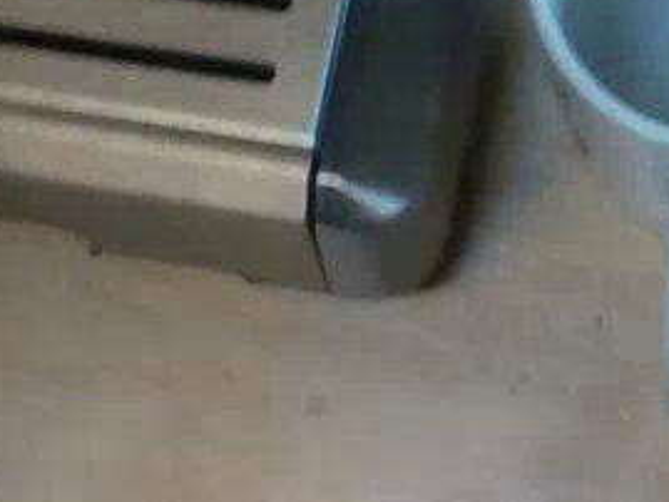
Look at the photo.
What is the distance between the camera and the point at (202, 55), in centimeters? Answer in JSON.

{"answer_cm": 33.5}

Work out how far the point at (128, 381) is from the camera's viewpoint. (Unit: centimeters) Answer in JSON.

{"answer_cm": 38.6}

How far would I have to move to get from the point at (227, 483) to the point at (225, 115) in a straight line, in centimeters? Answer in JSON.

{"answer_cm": 9.7}

